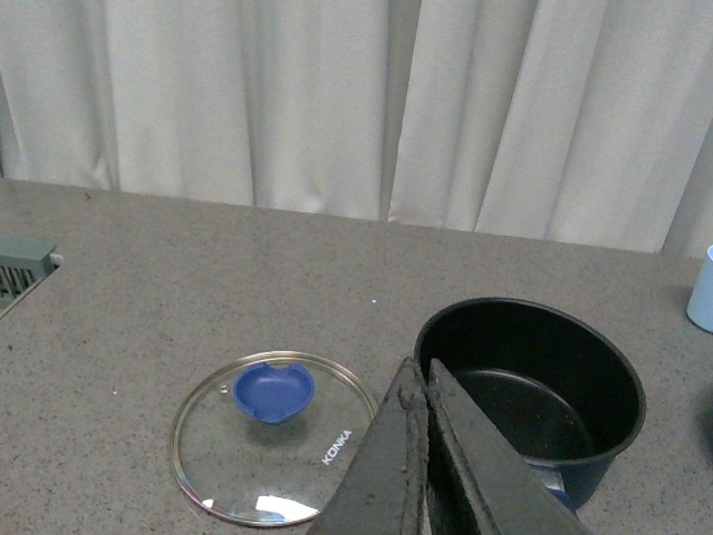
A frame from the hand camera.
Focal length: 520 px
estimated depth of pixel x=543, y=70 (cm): 59
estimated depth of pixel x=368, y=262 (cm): 65
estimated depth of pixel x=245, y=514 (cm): 36
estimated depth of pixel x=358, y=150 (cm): 68
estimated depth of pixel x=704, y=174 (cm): 68
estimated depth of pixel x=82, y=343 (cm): 50
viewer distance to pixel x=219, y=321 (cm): 54
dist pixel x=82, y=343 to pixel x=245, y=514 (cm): 26
